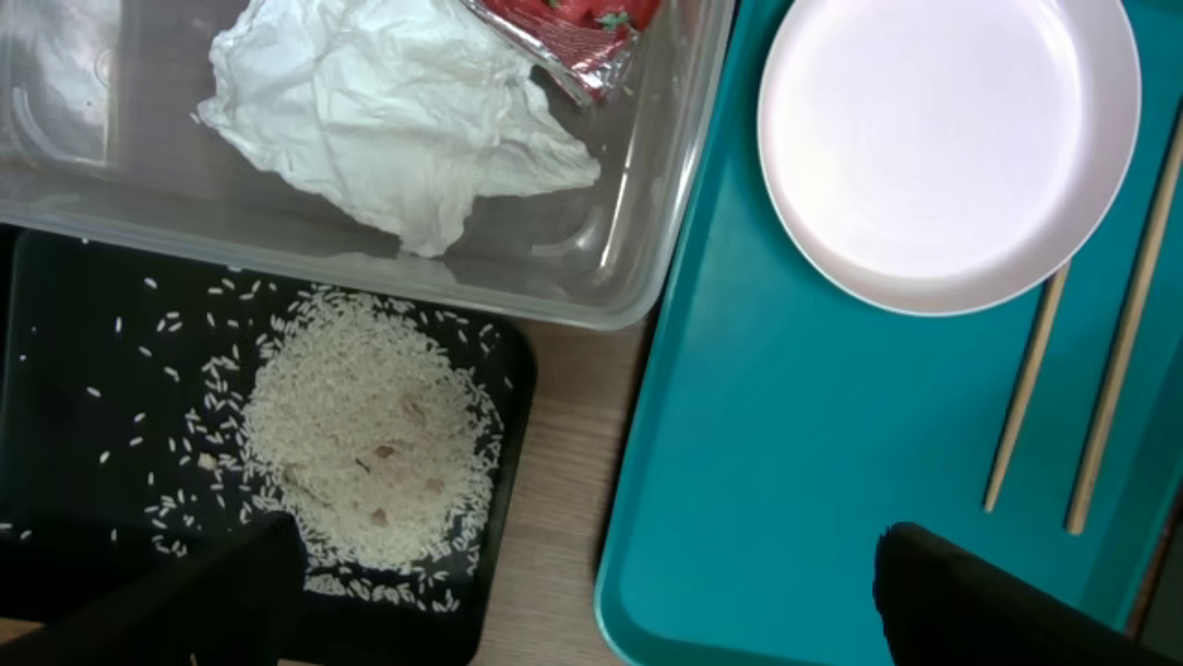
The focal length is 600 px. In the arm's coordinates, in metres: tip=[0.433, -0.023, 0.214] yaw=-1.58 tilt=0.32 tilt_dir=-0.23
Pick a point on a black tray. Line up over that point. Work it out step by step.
Black tray: at (71, 500)
Where the gripper would land: (560, 341)
Gap right in the picture: about -0.254 m
Gap up in the picture: about -0.083 m
Picture right, in the arm's axes = (cos(yaw), sin(yaw)) = (cos(-1.58), sin(-1.58)) = (-0.009, -1.000)
Picture up, in the arm's axes = (-sin(yaw), cos(yaw)) = (1.000, -0.009)
Move = gap right * picture right + gap up * picture up = -0.254 * (-0.009, -1.000) + (-0.083) * (1.000, -0.009) = (-0.081, 0.255) m
Goal = tip + move = (0.433, -0.023) + (-0.081, 0.255) = (0.352, 0.232) m
Length of the move = sqrt((-0.081)^2 + 0.255^2) = 0.268 m
Already lined up (within 0.02 m)? 0.268 >= 0.02, so no
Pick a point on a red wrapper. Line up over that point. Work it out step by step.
Red wrapper: at (577, 34)
Where the gripper would land: (560, 341)
Gap right in the picture: about 0.007 m
Gap up in the picture: about 0.138 m
Picture right, in the arm's axes = (cos(yaw), sin(yaw)) = (cos(-1.58), sin(-1.58)) = (-0.009, -1.000)
Picture up, in the arm's axes = (-sin(yaw), cos(yaw)) = (1.000, -0.009)
Move = gap right * picture right + gap up * picture up = 0.007 * (-0.009, -1.000) + 0.138 * (1.000, -0.009) = (0.138, -0.008) m
Goal = tip + move = (0.433, -0.023) + (0.138, -0.008) = (0.571, -0.031) m
Length of the move = sqrt(0.138^2 + (-0.008)^2) = 0.138 m
Already lined up (within 0.02 m)? 0.138 >= 0.02, so no
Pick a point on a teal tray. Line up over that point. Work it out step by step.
Teal tray: at (823, 404)
Where the gripper would land: (560, 341)
Gap right in the picture: about 0.141 m
Gap up in the picture: about -0.035 m
Picture right, in the arm's axes = (cos(yaw), sin(yaw)) = (cos(-1.58), sin(-1.58)) = (-0.009, -1.000)
Picture up, in the arm's axes = (-sin(yaw), cos(yaw)) = (1.000, -0.009)
Move = gap right * picture right + gap up * picture up = 0.141 * (-0.009, -1.000) + (-0.035) * (1.000, -0.009) = (-0.036, -0.141) m
Goal = tip + move = (0.433, -0.023) + (-0.036, -0.141) = (0.397, -0.164) m
Length of the move = sqrt((-0.036)^2 + (-0.141)^2) = 0.146 m
Already lined up (within 0.02 m)? 0.146 >= 0.02, so no
